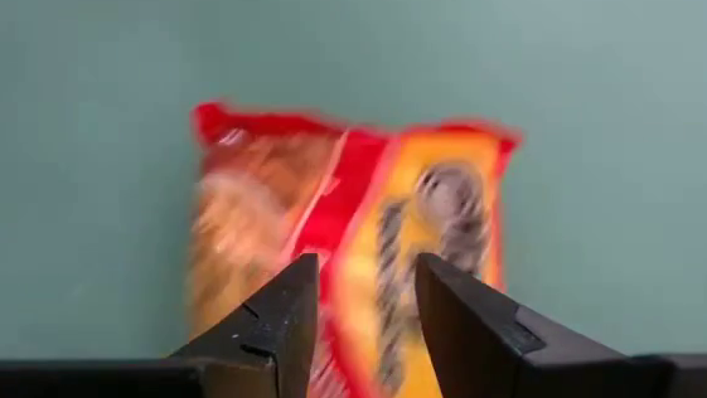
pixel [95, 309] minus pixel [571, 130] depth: -3.5 centimetres
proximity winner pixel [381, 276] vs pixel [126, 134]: Pixel [381, 276]
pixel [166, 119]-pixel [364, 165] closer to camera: Pixel [364, 165]
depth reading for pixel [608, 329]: 16.0 centimetres
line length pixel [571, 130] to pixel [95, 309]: 20.9 centimetres
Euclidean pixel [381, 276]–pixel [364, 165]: 3.7 centimetres
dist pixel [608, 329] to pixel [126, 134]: 20.9 centimetres
